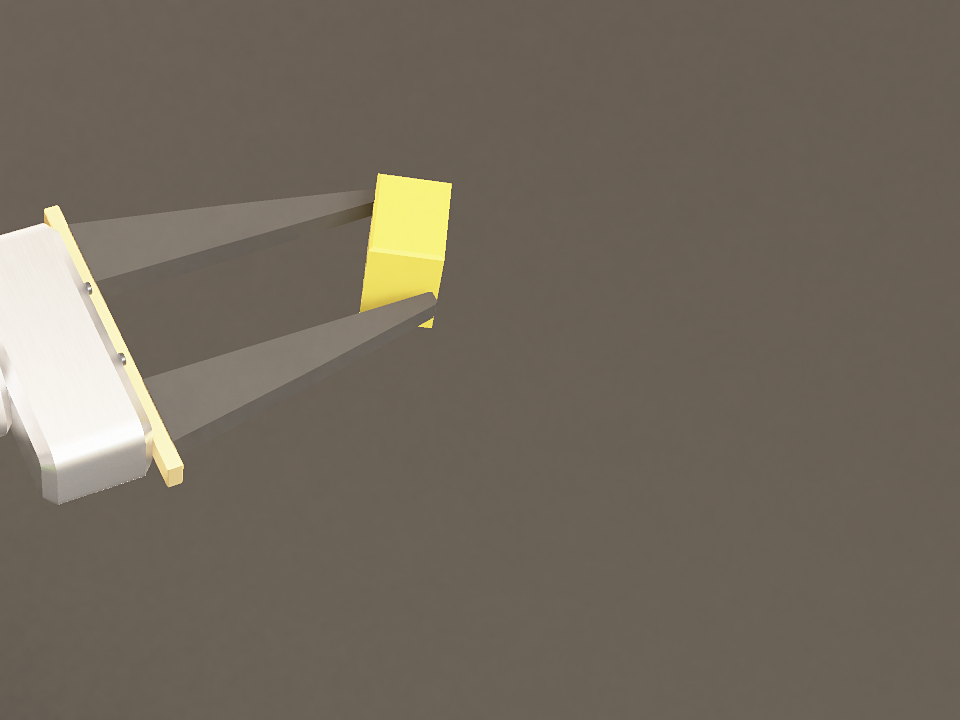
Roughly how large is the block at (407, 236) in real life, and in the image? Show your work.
True size ≈ 4.6 cm
Endpoints: (400, 299), (415, 179)
Apparent size = √((415 - 400)² + (299 - 179)²) = 121 px
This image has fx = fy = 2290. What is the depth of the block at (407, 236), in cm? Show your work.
Distance from the camera = focal length × true size / apparent size = 2290 × 4.6 / 121 = 87.1 cm
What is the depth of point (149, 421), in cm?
80.6
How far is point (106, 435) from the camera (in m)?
0.796
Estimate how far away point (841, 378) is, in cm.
236.3
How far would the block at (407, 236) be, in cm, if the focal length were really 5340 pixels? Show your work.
Distance from the camera = focal length × true size / apparent size = 5340 × 4.6 / 121 = 203.0 cm
